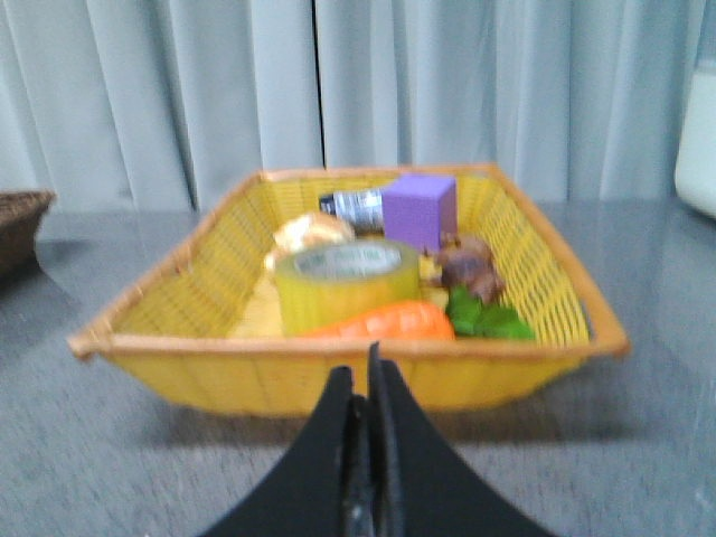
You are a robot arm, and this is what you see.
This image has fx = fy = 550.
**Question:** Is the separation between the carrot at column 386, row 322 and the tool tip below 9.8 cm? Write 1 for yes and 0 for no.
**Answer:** 0

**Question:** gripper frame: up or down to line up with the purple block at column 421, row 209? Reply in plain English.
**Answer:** For pointing at the purple block at column 421, row 209, the required vertical shift in the gripper's own frame is down.

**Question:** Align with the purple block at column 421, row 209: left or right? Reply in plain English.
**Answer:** The purple block at column 421, row 209 is positioned to the gripper's right.

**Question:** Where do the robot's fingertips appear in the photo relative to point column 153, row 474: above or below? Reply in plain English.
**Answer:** In the photo, the robot's fingertips are above point column 153, row 474.

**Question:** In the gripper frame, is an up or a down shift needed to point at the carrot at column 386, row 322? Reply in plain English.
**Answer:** In the gripper's frame, pointing straight at the carrot at column 386, row 322 requires the gripper to move down.

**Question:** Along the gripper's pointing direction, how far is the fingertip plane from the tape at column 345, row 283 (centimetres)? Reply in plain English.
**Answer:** The approach-axis offset between the TCP and the tape at column 345, row 283 is 24.1 cm.

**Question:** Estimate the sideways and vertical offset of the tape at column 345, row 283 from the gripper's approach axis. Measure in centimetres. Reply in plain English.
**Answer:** To line the gripper up with the tape at column 345, row 283 in its own frame, it should move 1.1 cm left and 7.6 cm down.

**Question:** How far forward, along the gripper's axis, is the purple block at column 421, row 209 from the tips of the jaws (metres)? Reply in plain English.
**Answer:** The purple block at column 421, row 209 lies ahead of the gripper tips, along the gripper axis, by 0.420 m.

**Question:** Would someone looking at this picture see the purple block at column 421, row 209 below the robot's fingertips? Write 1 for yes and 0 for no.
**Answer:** 0.

